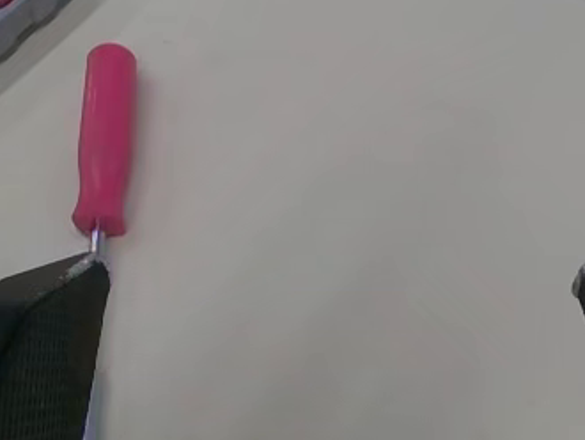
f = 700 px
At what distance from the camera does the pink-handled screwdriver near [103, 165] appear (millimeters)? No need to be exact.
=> 265
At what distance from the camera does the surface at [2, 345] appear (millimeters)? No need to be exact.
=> 67
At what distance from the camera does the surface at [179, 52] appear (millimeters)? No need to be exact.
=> 308
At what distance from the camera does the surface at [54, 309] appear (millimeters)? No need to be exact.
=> 79
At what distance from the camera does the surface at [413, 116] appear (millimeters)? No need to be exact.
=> 290
